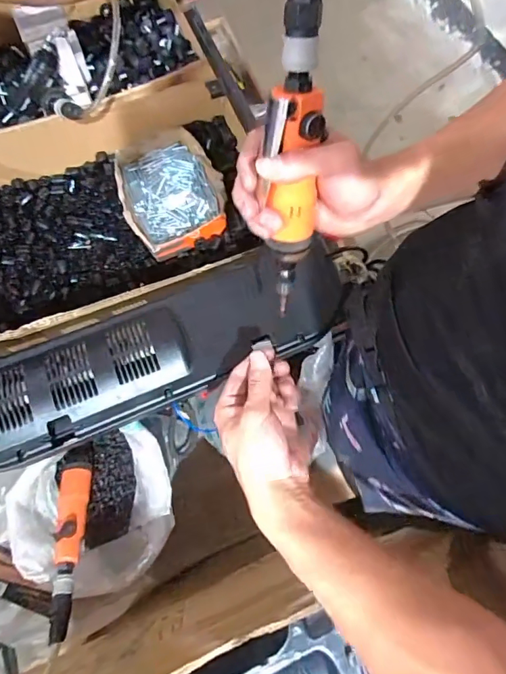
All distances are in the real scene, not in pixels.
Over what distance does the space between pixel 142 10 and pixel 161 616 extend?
0.99 metres

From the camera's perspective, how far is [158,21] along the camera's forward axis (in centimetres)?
75.1

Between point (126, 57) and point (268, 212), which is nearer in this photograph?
point (268, 212)

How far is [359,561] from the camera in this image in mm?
377

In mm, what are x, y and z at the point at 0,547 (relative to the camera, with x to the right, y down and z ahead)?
(-454, 359, 861)

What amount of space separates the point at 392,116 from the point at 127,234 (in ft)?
4.99

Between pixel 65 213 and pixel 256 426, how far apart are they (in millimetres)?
528

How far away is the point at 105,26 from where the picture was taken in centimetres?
79.0

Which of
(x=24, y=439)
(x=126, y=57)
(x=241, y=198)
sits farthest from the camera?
(x=126, y=57)

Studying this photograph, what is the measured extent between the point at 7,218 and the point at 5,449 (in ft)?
1.33

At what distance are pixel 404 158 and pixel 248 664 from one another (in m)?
0.57

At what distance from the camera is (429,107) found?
1.81 m

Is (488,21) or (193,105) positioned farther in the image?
(488,21)

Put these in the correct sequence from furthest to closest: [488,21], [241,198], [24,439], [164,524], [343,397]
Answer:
[488,21] → [164,524] → [343,397] → [24,439] → [241,198]

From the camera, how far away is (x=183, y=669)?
1.591ft

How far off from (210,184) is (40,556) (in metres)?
0.59

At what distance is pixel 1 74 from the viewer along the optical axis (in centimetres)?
77.5

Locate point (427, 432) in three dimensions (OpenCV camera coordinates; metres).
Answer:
(0.131, 0.066, 0.379)

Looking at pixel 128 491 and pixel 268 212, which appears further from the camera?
pixel 128 491

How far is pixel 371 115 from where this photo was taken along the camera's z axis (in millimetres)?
1863

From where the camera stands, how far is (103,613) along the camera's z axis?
813mm

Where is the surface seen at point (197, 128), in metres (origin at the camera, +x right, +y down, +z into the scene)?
(-0.098, -0.365, 0.731)

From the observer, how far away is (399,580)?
1.198 ft
